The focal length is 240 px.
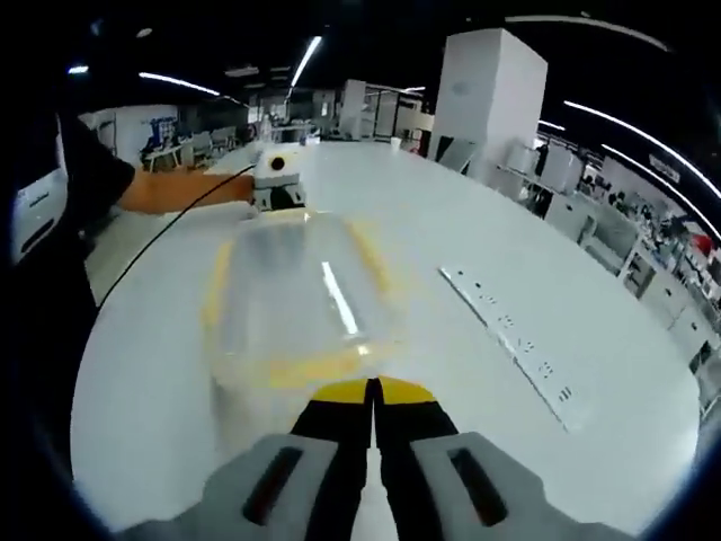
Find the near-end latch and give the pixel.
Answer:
(310, 367)

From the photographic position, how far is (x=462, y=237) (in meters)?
0.459

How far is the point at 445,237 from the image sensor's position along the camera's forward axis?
44.7cm

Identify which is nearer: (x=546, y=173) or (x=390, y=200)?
(x=390, y=200)

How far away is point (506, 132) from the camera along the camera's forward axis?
2.210 m

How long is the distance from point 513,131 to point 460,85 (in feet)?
3.023

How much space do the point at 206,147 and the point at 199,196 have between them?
667.4 cm

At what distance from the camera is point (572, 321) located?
0.933 ft

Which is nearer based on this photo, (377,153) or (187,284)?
(187,284)

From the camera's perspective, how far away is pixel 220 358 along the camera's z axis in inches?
7.46

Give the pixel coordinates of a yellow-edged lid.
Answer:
[295, 287]

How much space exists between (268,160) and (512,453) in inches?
19.05

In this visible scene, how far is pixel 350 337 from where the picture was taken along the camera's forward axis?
23.9 cm

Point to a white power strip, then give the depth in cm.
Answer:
(513, 344), 24.7 cm

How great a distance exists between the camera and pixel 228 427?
0.139m

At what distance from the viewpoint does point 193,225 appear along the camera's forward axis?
396 mm

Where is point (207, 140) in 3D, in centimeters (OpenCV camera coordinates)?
(-443.8, -357.7, 438.6)

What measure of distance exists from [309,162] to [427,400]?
0.995 m

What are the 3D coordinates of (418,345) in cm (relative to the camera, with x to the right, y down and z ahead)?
(4.6, 7.4, 24.0)

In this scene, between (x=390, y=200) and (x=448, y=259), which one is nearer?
(x=448, y=259)
